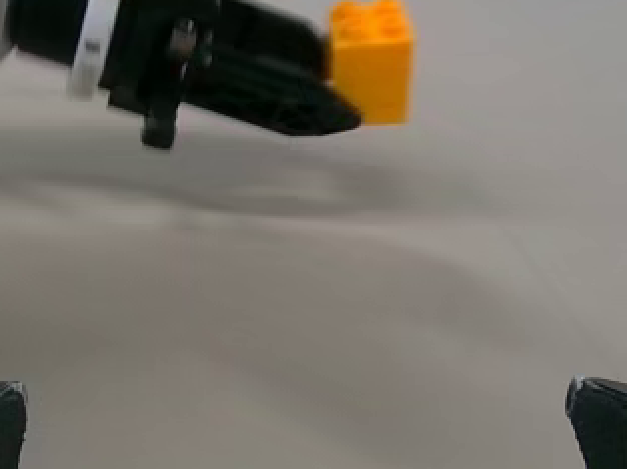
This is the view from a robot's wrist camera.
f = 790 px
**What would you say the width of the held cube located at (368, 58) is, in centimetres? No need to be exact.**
4

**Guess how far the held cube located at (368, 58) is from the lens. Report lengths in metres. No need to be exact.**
0.33

